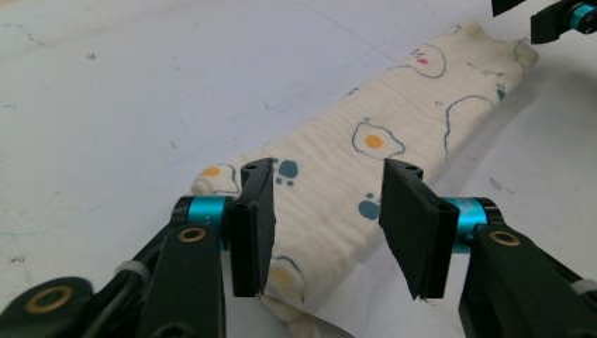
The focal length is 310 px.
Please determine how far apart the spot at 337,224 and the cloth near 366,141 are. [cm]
6 centimetres.

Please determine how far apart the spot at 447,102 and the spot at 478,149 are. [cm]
4 centimetres.

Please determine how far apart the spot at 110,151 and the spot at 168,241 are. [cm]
13 centimetres.

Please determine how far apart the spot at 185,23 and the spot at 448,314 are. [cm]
27 centimetres.

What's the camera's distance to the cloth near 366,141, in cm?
17 centimetres.

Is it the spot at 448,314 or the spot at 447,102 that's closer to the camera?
The spot at 448,314.

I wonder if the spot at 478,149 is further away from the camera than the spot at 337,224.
Yep.

